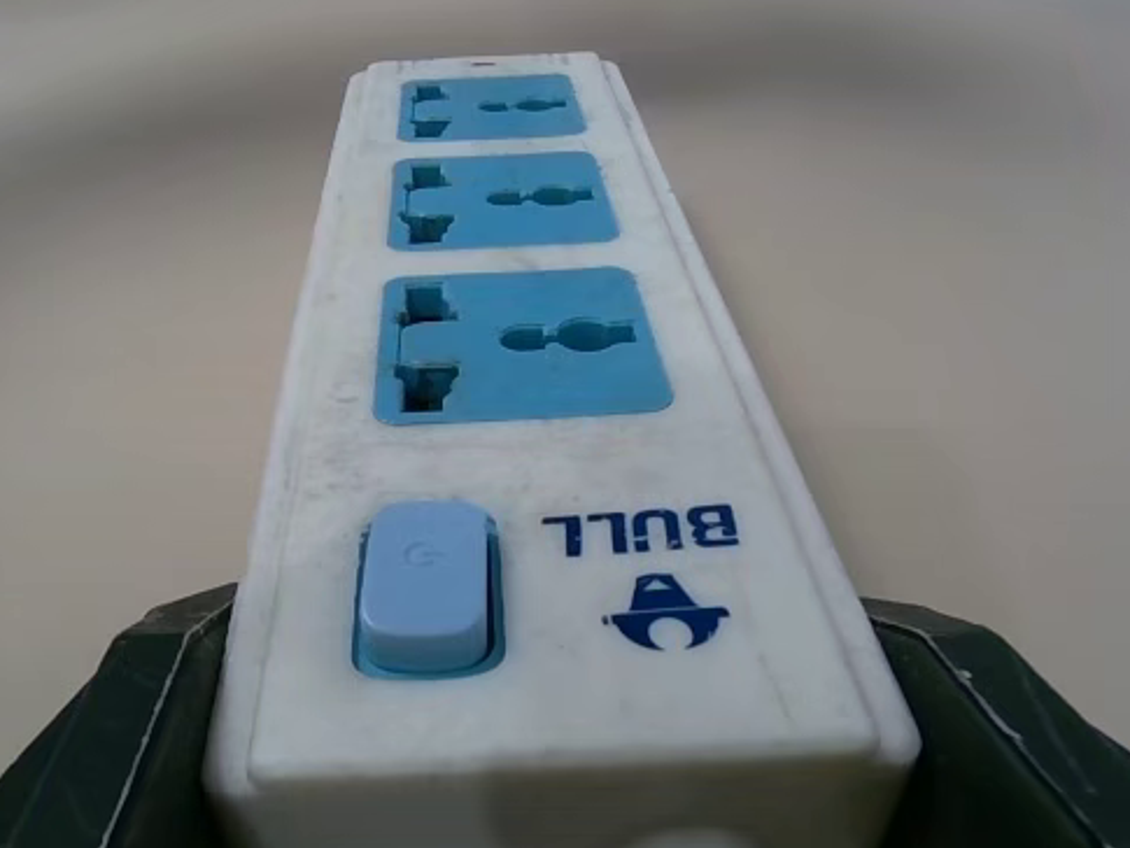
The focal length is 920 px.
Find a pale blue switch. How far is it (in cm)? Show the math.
Pixel: (427, 564)
Opposite edges: (362, 588), (488, 588)
Size in the image = 488 - 362 = 126 px
Actual size ≈ 1.0 cm
Distance from the camera = focal length * actual size / size in the image = 920 * 1.0 / 126 = 7.3 cm
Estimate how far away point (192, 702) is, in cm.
7.1
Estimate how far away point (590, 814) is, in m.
0.071
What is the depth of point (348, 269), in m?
0.125
